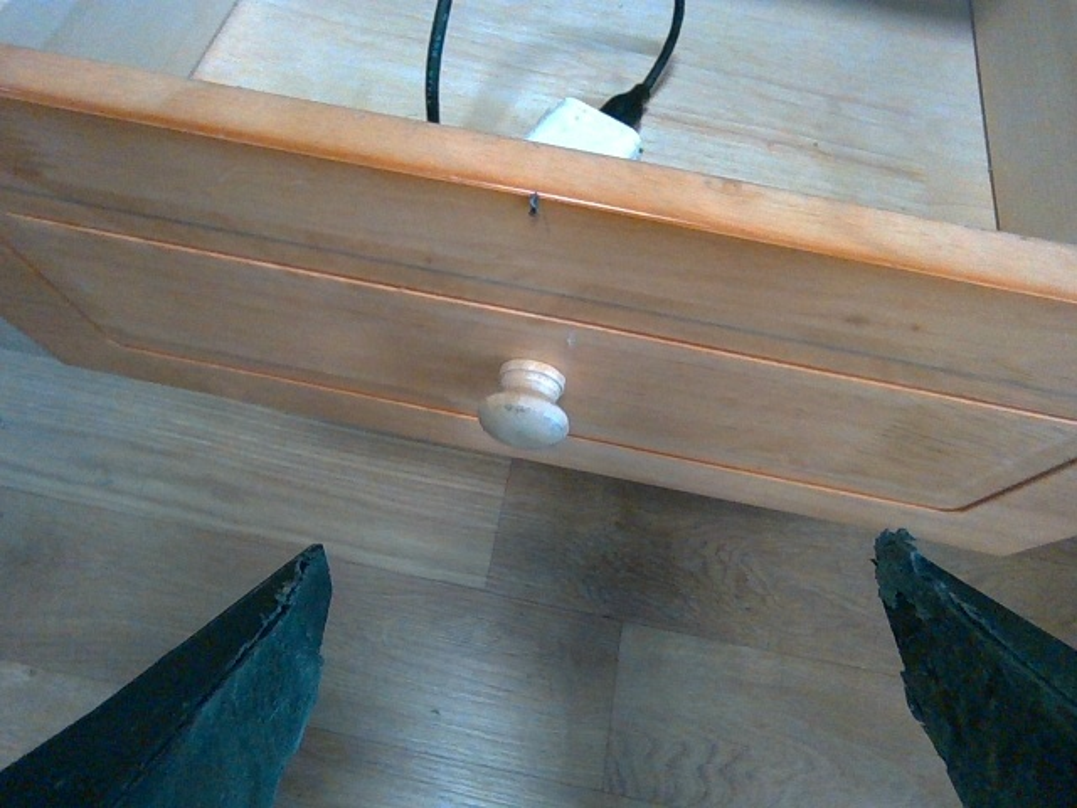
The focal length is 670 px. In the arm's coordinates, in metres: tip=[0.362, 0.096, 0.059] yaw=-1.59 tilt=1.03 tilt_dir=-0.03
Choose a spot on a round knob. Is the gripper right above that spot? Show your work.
Round knob: at (524, 401)
Where the gripper would land: (531, 729)
Error right in the picture ~ -0.011 m
Error up in the picture ~ 0.057 m
Picture right, in the arm's axes = (cos(yaw), sin(yaw)) = (cos(-1.59), sin(-1.59)) = (-0.019, -1.000)
Picture up, in the arm's axes = (-sin(yaw), cos(yaw)) = (1.000, -0.019)
Move = error right * picture right + error up * picture up = -0.011 * (-0.019, -1.000) + 0.057 * (1.000, -0.019) = (0.057, 0.010) m
New position = tip + move = (0.362, 0.096) + (0.057, 0.010) = (0.419, 0.106) m
Length of the move = sqrt(0.057**2 + 0.010**2) = 0.058 m
Lined up (within 0.02 m)? 0.058 >= 0.02, so no
